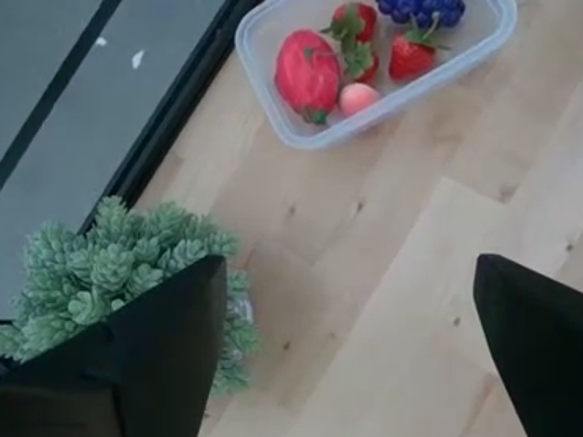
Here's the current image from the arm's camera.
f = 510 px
<question>Would light from a torch held at the green plant have to travel left or right across the picture to reach the strawberry at pixel x=355, y=16?</question>
<answer>right</answer>
<question>Listing them left to right as the camera sees them, which should I name first, the strawberry at pixel x=355, y=16 or the green plant?</question>
<answer>the green plant</answer>
